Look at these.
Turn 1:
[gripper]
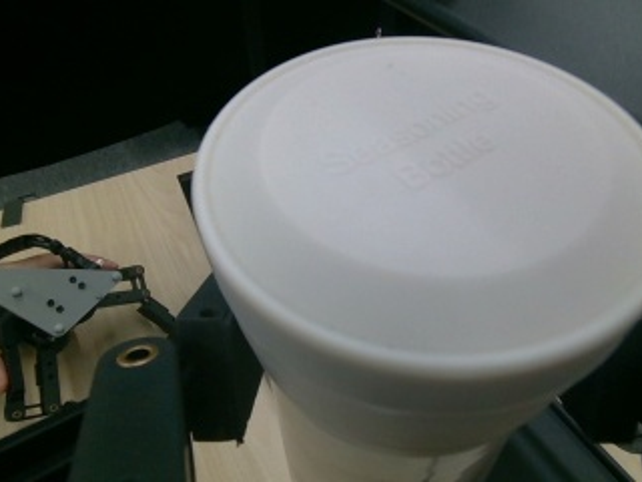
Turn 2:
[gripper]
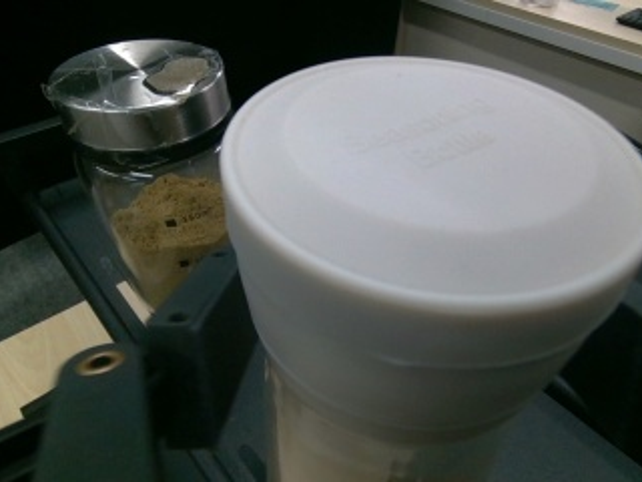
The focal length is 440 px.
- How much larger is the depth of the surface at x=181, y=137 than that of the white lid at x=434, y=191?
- 9.6cm
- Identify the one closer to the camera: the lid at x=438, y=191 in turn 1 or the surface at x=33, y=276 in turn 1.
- the lid at x=438, y=191 in turn 1
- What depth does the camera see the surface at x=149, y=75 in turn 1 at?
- 134.8cm
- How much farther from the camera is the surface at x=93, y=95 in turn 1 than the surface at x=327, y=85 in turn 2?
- 124.5cm
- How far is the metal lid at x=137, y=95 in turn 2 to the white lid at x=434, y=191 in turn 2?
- 12.5cm
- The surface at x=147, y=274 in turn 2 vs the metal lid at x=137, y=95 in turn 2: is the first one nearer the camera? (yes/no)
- no
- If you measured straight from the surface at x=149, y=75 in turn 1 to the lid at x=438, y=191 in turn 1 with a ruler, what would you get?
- 147.6cm
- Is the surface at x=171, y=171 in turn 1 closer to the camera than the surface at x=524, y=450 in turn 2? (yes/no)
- no
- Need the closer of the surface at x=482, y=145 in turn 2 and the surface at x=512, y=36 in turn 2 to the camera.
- the surface at x=482, y=145 in turn 2
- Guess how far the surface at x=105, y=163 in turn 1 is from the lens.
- 153.1cm
